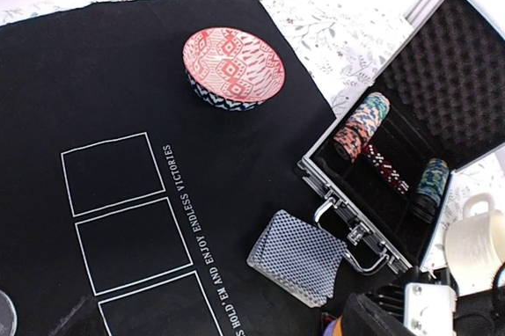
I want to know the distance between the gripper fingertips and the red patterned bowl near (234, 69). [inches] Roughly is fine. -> 13
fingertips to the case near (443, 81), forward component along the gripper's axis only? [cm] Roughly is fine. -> 28
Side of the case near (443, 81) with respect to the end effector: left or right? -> right
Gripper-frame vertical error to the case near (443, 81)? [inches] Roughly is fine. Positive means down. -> -2
